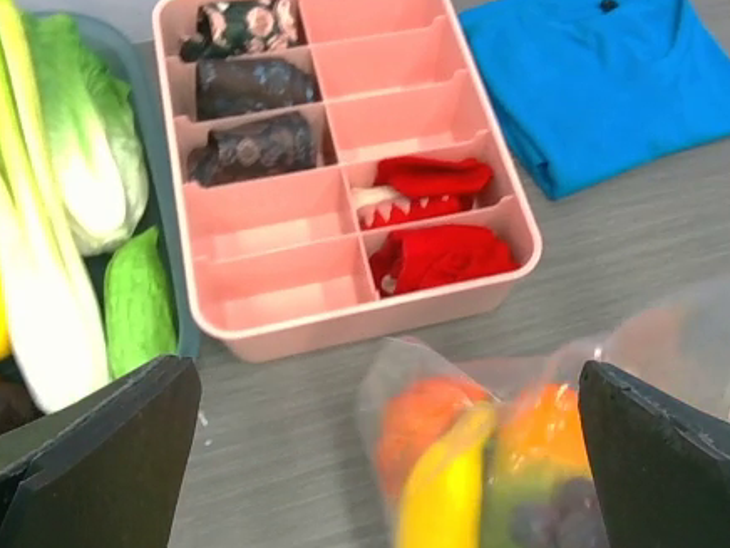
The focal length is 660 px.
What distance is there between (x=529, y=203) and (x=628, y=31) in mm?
211

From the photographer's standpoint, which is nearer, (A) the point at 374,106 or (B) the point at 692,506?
(B) the point at 692,506

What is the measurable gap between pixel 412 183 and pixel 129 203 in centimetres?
20.6

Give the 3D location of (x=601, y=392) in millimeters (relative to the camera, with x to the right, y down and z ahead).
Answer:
(48, 24, 131)

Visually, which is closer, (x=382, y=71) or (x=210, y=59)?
(x=210, y=59)

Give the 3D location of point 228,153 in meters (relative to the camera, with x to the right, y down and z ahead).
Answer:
(-0.093, -0.083, 0.460)

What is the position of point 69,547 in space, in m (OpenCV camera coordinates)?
(-0.041, 0.038, 0.092)

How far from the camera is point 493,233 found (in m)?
0.474

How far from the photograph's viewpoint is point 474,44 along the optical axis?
60.2cm

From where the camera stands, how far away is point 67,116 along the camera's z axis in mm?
472

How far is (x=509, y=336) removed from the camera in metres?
0.500

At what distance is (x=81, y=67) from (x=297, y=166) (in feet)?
0.579

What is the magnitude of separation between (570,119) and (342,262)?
24.2 centimetres

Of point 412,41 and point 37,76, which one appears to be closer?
point 37,76

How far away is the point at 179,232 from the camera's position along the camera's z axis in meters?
0.478

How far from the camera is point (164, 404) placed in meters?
0.129

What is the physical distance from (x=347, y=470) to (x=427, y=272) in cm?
14.8

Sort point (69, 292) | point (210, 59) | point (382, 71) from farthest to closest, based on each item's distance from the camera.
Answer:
point (382, 71), point (210, 59), point (69, 292)

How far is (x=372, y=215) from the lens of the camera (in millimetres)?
483

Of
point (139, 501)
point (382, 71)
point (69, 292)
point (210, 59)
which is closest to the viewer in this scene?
point (139, 501)

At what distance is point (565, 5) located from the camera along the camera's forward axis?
0.629 meters

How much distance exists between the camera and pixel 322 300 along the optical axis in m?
0.508

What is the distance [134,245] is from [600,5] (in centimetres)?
48.4
